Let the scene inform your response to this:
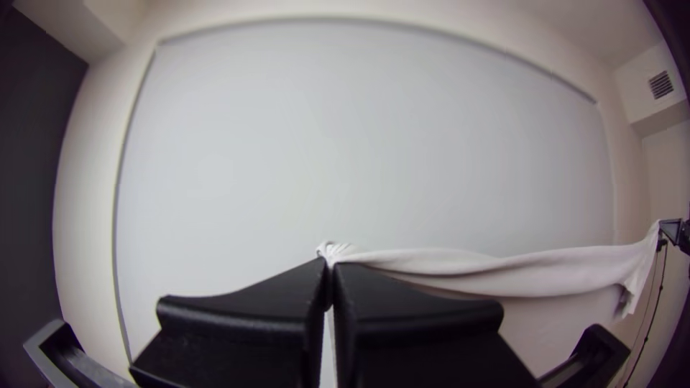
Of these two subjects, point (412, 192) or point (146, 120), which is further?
point (146, 120)

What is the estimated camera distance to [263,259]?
463mm

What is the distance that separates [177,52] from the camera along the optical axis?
551 mm

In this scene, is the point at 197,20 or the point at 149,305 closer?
the point at 149,305

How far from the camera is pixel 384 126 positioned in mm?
477

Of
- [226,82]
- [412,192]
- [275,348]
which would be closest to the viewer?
[275,348]

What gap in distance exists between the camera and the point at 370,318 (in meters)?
0.039

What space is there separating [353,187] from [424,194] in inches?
5.49

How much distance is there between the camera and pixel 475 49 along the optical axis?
489 mm

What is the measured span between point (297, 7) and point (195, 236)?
0.646 meters

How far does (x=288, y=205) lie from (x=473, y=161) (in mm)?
391

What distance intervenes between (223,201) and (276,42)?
0.409 m

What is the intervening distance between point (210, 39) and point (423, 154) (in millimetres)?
644

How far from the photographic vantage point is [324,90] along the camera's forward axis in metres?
0.495

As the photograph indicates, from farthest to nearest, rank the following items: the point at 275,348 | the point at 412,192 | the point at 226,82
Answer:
the point at 226,82, the point at 412,192, the point at 275,348

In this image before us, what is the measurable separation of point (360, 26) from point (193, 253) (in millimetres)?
671

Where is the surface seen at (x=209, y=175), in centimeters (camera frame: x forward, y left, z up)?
(49.0, 25.7, 4.6)

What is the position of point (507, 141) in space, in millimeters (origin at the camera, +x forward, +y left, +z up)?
(455, -412, 128)

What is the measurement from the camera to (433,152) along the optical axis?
464 millimetres

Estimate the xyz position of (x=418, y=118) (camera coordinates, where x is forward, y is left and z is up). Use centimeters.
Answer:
(47.5, -18.5, 16.2)

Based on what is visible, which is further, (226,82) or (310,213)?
(226,82)

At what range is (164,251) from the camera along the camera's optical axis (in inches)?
18.93

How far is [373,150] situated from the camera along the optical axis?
47.3 cm
